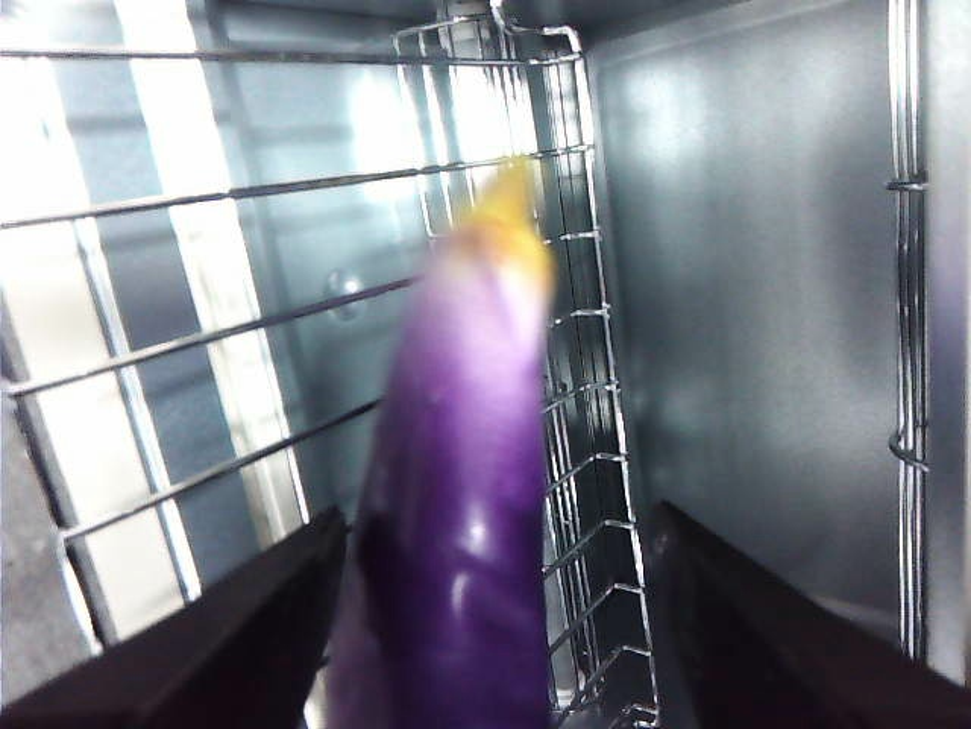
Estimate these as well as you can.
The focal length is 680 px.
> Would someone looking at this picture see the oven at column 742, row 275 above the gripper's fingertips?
yes
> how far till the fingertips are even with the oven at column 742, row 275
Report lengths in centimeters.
approx. 14 centimeters
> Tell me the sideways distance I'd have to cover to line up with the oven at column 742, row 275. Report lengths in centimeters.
9 centimeters right
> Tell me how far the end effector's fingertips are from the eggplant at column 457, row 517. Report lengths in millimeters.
approx. 14 millimeters
